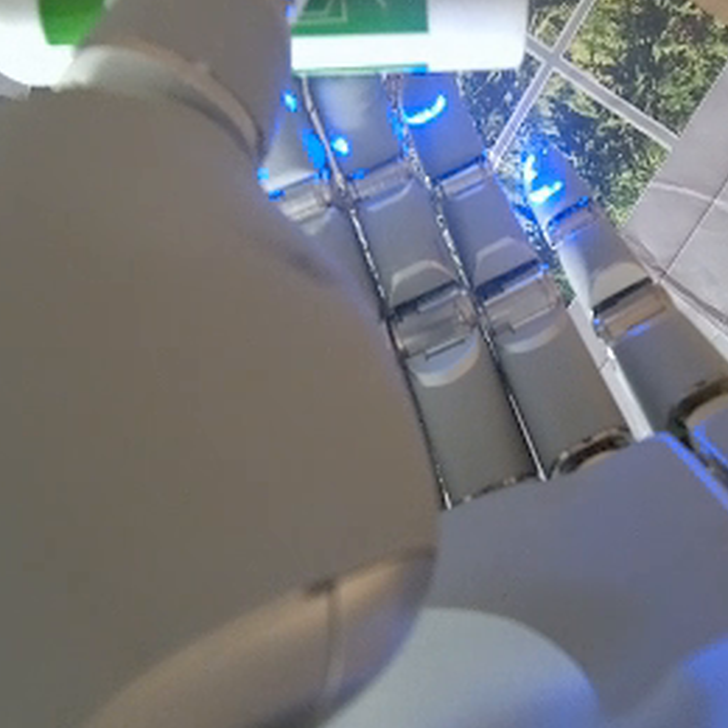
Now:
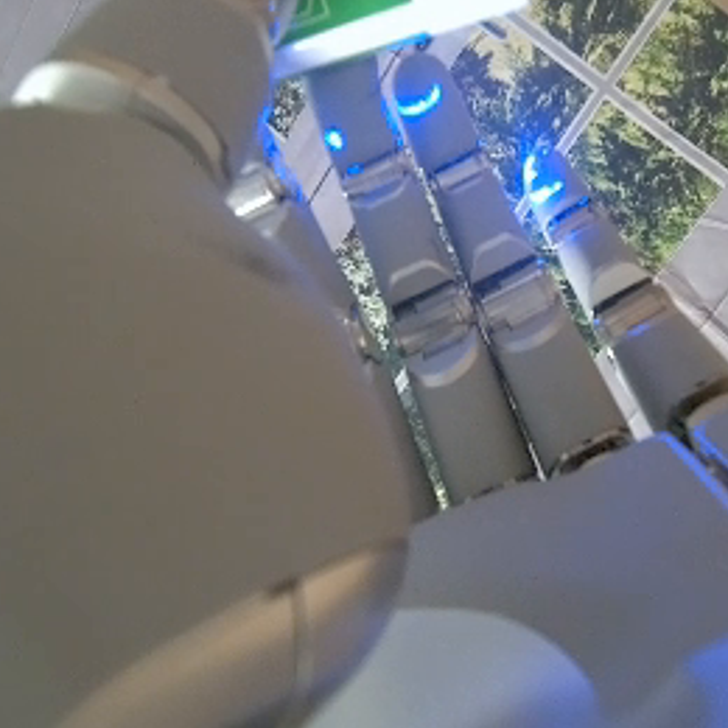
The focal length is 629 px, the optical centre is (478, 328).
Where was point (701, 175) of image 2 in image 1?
[648, 139]
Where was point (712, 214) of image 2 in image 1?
[661, 177]
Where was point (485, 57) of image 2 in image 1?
hidden
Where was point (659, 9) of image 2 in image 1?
out of view
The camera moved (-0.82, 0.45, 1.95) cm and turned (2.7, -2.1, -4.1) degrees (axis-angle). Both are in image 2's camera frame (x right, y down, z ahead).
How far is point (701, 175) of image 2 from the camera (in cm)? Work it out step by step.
Same point in image 1: (648, 139)
Lens distortion: small, but non-square pixels can throw off triangulation
Estimated depth ≈ 47.8 cm
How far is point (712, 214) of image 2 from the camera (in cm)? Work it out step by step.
Same point in image 1: (661, 177)
Lens distortion: small, but non-square pixels can throw off triangulation
Estimated depth ≈ 47.7 cm
